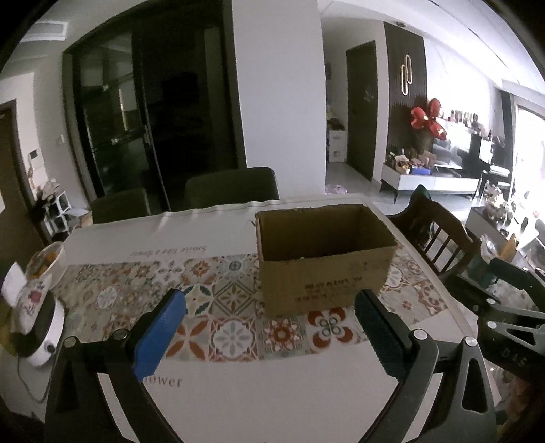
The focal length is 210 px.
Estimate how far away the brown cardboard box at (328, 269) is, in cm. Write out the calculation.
Physical size ≈ 20.0 cm
Opposite edges: (323, 206), (332, 307)
Size in pixels = √((332 - 323)² + (307 - 206)²) = 101 px
Depth = focal length × physical size / size in pixels = 210 × 20.0 / 101 = 41.6 cm
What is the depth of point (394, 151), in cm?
216.7
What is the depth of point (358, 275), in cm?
32.5
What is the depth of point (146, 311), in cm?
39.2
